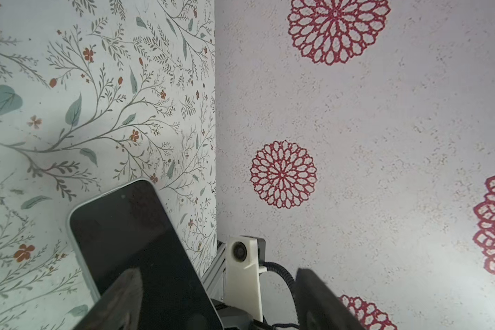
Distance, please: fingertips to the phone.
11.9 centimetres
